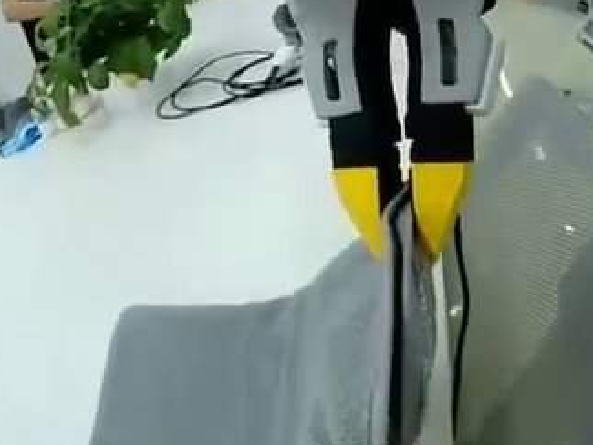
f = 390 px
**Question:** Is the separation between pixel column 256, row 352 and the camera under 8 inches?
**Answer:** No

**Question:** Is the separation between pixel column 464, row 289 and the camera under 30 inches?
**Answer:** Yes

**Question:** Is the separation between pixel column 314, row 179 and the camera under 10 inches?
**Answer:** No

**Question:** Is the separation between pixel column 334, row 30 and the camera under 8 inches?
**Answer:** Yes

**Question:** Is the separation between pixel column 303, row 391 and the camera under 5.5 inches?
**Answer:** No

**Question:** Is the separation between pixel column 192, row 186 and the camera under 36 inches?
**Answer:** Yes

**Question:** Tell me the distance from the viewpoint to pixel column 444, row 281. A rough figure will do.
**Answer:** Approx. 13 inches

